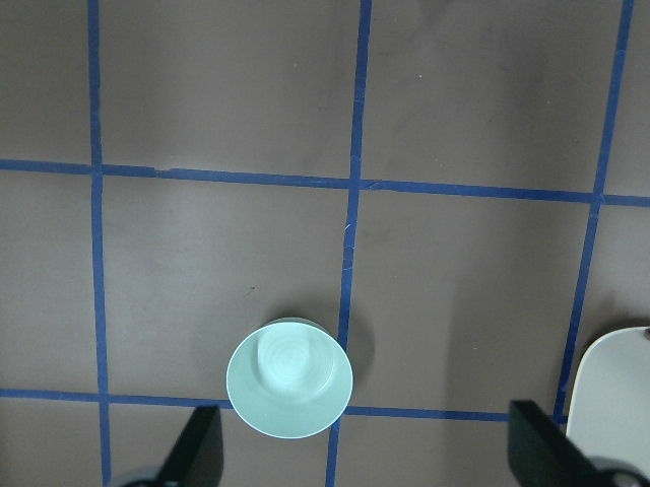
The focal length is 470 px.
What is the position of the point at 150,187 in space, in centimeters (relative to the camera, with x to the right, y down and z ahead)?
(-16.8, -5.4, 45.0)

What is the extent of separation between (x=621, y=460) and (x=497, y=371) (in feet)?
0.577

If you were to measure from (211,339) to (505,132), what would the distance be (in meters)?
0.351

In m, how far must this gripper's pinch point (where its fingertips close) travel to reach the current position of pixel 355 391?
0.350

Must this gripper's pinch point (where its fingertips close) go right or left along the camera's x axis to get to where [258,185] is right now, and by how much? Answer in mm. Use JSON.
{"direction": "left", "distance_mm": 77}

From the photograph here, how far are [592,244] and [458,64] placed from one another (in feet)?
0.724

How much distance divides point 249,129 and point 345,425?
1.052ft

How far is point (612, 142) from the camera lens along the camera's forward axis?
0.447 metres

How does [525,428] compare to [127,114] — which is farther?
[127,114]

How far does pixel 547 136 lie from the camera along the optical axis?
1.461 ft

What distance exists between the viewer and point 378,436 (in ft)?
1.661

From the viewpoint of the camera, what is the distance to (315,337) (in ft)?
1.564

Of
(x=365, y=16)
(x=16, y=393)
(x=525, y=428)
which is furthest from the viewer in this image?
(x=16, y=393)

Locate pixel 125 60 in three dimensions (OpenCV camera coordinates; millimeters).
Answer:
(-183, -166, 427)

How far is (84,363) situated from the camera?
1.591 ft

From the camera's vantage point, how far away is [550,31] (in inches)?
16.79

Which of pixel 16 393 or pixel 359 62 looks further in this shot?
pixel 16 393

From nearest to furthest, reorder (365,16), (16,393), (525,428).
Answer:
(525,428) < (365,16) < (16,393)

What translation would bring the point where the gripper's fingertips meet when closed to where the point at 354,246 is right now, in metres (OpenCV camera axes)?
(0.016, -0.055, 0.304)

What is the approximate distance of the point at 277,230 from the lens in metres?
0.460

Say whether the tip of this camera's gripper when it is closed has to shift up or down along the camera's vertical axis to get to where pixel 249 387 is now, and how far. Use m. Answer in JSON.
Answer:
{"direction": "down", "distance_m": 0.085}

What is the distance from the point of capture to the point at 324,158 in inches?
17.58

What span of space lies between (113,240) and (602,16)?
50.2 centimetres

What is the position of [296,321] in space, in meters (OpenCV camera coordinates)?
(-0.029, 0.074, 0.447)

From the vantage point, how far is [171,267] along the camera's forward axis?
0.466 m

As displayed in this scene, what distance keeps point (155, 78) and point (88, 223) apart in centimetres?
15.3

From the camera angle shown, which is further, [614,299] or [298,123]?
[614,299]
